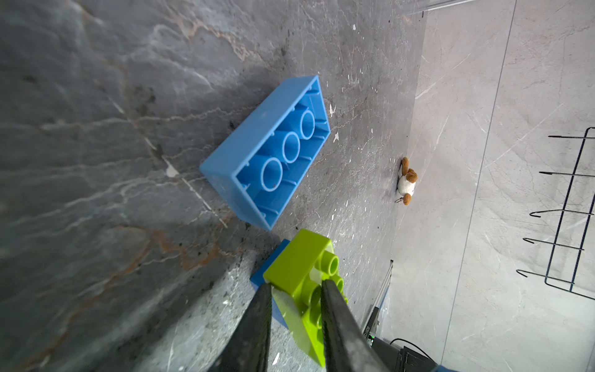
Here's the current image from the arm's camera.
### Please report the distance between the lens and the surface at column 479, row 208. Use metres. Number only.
0.563

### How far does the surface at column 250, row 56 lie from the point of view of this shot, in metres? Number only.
0.093

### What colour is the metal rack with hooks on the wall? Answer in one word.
Black

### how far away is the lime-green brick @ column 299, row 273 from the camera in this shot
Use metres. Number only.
0.096

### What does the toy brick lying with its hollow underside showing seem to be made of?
It seems to be made of plastic.

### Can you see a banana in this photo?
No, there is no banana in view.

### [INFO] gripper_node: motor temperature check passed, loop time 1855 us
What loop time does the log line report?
1855 us

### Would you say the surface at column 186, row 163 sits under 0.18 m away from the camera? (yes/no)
Yes

